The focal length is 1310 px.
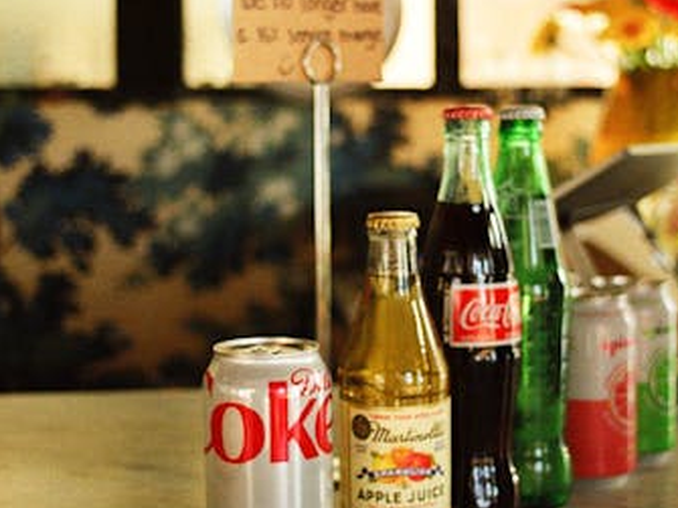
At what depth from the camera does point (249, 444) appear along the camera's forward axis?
71 cm

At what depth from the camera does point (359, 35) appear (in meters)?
0.92

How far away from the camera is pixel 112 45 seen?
2.65m

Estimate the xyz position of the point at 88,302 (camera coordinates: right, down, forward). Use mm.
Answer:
(-510, 98, 2696)

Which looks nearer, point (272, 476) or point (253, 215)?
point (272, 476)

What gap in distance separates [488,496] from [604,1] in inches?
44.7

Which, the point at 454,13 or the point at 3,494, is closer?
the point at 3,494

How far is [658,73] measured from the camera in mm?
1800

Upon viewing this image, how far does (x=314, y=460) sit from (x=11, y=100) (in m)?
2.06

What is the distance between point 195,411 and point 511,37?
1.67 m

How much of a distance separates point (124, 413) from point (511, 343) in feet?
1.81

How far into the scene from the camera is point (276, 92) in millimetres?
2682

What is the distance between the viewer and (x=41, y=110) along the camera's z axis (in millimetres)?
2632

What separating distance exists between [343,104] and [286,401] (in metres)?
2.04

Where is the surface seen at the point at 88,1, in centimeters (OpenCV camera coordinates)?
(-51, -51, 265)

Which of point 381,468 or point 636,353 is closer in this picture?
point 381,468

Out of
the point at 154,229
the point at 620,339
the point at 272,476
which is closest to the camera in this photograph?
the point at 272,476

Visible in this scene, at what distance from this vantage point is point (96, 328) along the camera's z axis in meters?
2.71

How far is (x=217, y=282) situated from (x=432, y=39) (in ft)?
2.21

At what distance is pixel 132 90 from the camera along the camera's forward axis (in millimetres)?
2654

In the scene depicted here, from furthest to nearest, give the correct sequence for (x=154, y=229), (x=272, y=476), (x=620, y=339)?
(x=154, y=229) → (x=620, y=339) → (x=272, y=476)

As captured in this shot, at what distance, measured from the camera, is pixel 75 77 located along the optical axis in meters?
2.66

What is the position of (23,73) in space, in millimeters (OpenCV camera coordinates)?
(-637, -365, 2661)
